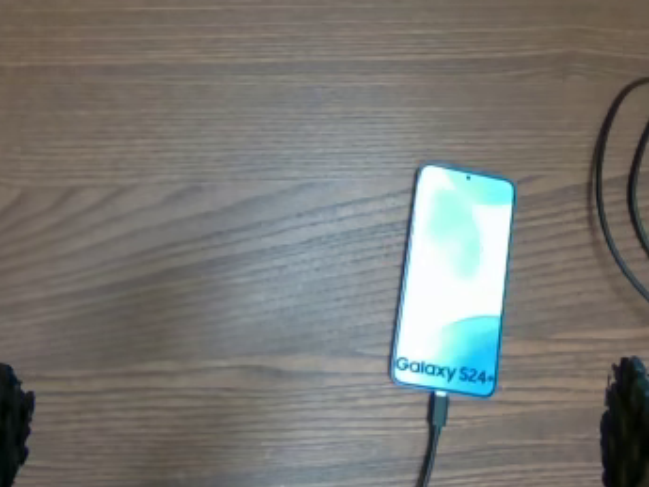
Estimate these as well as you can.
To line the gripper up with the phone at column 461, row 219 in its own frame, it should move 101 millimeters right and 147 millimeters down.
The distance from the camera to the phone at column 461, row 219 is 446 millimeters.
